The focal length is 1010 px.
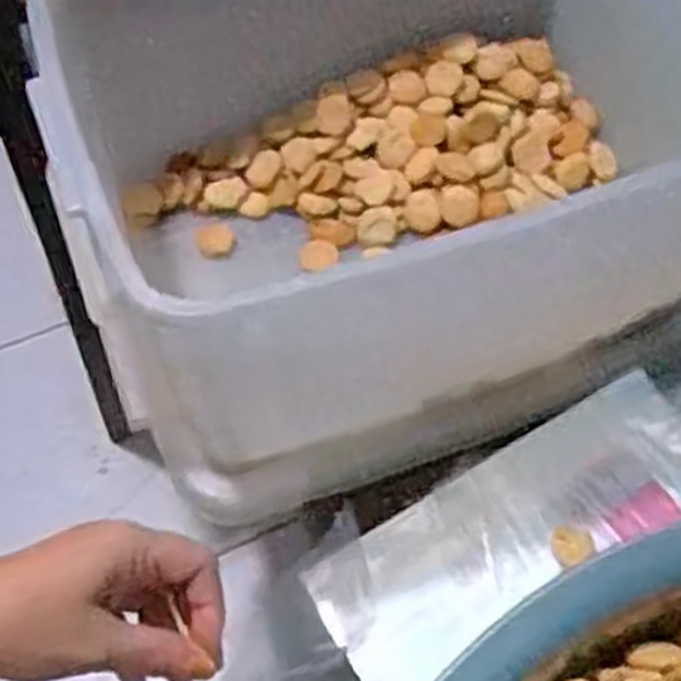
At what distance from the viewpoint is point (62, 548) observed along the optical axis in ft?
1.480

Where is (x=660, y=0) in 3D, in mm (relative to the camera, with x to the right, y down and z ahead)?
(275, -291, 847)

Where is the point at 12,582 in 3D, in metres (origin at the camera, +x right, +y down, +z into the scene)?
(-0.139, 0.102, 0.436)

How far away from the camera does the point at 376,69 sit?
867mm

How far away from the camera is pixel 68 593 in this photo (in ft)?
1.452

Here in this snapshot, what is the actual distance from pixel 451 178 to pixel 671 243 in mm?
202

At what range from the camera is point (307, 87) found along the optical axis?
2.881 ft

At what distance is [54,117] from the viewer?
25.74 inches

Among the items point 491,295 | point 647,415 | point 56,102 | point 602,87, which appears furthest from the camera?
point 602,87

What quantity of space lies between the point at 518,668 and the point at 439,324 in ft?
0.886

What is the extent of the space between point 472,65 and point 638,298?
25.3 centimetres

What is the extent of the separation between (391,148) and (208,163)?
15.8cm

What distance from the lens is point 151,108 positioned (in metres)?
0.844

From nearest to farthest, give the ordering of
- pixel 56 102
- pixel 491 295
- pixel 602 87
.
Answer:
pixel 56 102, pixel 491 295, pixel 602 87

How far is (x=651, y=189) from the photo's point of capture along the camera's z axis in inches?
25.66

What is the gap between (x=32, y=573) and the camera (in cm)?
44.1

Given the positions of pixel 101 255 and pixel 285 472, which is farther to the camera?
pixel 285 472

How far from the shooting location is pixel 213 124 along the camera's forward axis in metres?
0.878

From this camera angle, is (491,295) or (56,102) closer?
(56,102)

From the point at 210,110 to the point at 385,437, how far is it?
0.324m

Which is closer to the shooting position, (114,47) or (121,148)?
(114,47)

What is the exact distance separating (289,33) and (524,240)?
0.949ft

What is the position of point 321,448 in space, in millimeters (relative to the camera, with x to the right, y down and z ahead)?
(-15, 80, 768)
